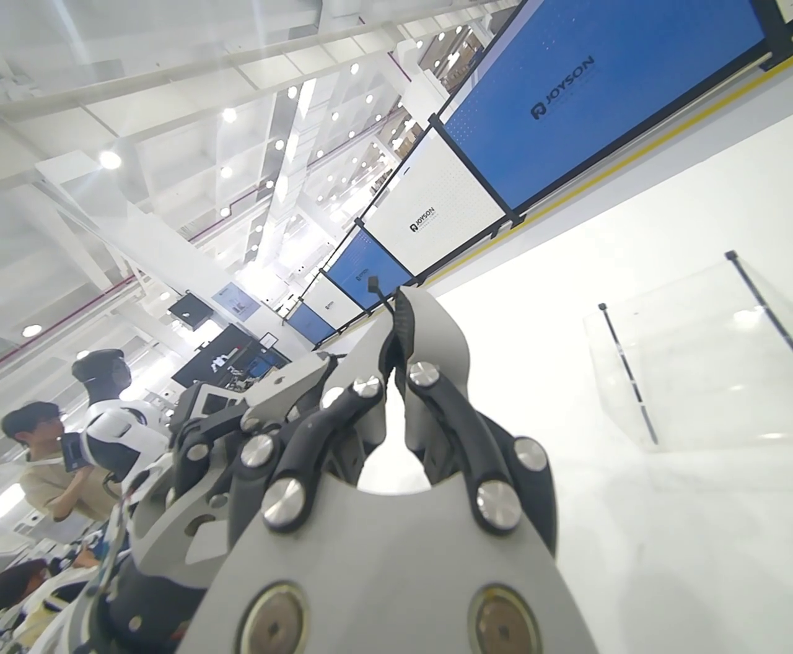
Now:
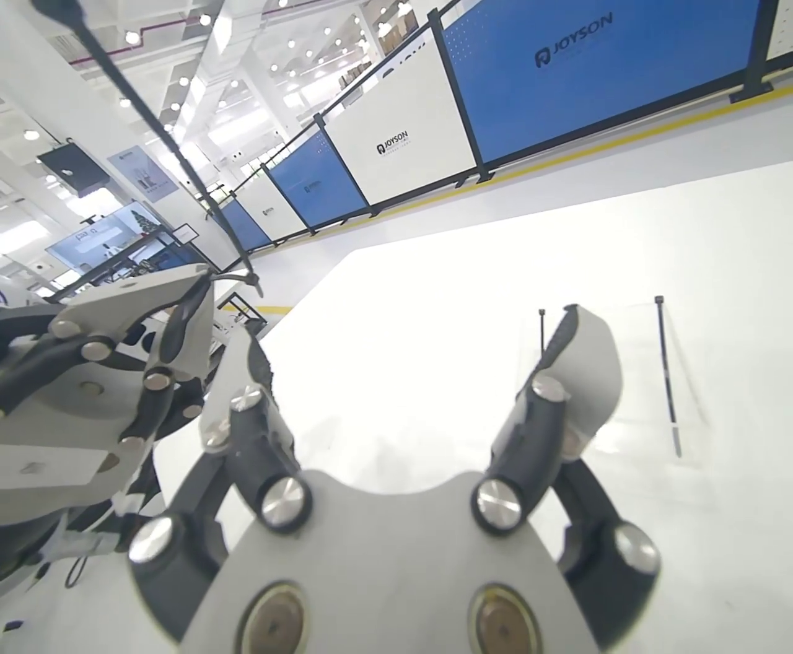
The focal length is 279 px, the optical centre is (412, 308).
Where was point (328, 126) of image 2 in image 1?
[366, 224]
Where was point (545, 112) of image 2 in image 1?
[554, 150]
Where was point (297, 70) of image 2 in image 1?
[337, 194]
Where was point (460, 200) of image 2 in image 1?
[499, 247]
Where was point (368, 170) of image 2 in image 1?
[407, 248]
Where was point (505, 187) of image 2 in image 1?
[542, 223]
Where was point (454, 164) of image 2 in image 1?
[483, 219]
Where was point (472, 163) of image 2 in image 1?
[501, 213]
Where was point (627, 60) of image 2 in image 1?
[619, 83]
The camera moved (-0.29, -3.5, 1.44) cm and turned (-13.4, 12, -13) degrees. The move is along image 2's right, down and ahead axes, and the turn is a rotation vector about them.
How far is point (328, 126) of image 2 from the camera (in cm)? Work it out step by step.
In image 1: (366, 224)
Lens distortion: small
With the camera's turn undone = (366, 224) rotated by (13.4, -12, 13) degrees = (326, 122)
Parallax in y = 122 - 126 = -4 px, too small to triangulate
Depth ≈ 242.3 cm
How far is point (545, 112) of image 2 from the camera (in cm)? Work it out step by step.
In image 1: (554, 150)
Lens distortion: small
With the camera's turn undone = (554, 150) rotated by (13.4, -12, 13) degrees = (543, 107)
Parallax in y = 107 - 112 = -5 px, too small to triangulate
Depth ≈ 181.2 cm
